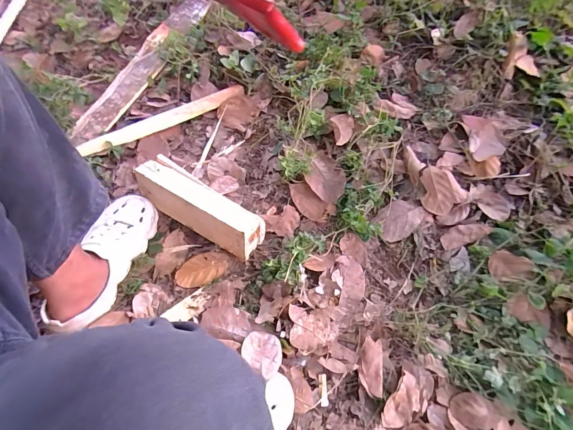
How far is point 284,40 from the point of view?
439mm

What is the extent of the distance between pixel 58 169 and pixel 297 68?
58.9 cm

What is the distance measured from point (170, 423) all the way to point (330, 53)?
0.838 meters

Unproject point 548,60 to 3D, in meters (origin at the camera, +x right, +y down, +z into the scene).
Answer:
(0.752, -0.443, 0.956)

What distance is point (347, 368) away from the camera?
1.825 feet

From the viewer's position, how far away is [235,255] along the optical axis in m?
0.682

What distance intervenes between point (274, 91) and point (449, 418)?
0.766 m

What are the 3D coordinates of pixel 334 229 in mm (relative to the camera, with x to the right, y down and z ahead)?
(98, 31, 692)

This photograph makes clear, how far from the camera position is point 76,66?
3.242ft

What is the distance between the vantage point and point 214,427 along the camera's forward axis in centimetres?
15.8

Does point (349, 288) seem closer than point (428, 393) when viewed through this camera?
No

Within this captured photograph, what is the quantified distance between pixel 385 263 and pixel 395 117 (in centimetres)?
35.6

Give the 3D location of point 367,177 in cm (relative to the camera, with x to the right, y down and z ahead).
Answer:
(17.8, -8.2, 74.1)

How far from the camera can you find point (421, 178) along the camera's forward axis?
70.9 centimetres

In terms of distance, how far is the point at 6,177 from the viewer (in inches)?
16.07

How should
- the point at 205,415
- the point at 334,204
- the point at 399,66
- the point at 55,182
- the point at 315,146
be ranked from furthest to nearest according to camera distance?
the point at 399,66 > the point at 315,146 > the point at 334,204 > the point at 55,182 > the point at 205,415

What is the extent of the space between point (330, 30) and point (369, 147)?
445 mm

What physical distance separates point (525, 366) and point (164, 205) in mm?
707

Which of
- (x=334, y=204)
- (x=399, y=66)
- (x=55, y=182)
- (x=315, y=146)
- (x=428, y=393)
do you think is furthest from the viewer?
(x=399, y=66)

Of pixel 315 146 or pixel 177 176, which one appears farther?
pixel 315 146

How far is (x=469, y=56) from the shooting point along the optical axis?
2.903ft

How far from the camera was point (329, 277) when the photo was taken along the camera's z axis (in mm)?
629

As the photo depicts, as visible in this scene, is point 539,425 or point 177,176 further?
point 177,176
